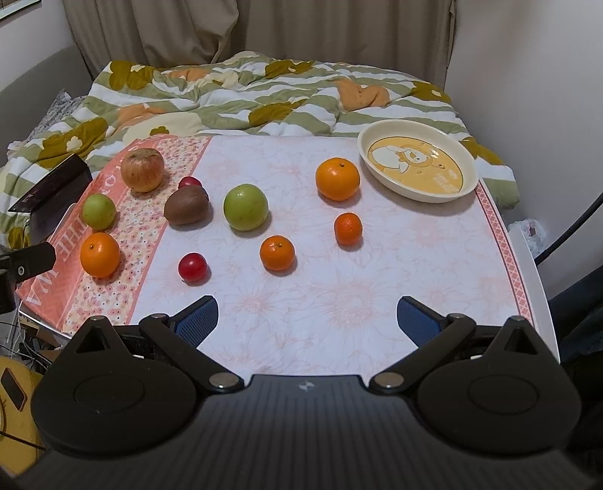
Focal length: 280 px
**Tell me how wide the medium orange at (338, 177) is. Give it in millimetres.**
57

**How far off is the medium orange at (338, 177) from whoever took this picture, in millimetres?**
345

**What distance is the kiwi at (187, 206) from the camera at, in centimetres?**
32.3

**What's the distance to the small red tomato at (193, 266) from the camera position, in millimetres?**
283

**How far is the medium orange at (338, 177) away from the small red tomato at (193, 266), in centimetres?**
20.1

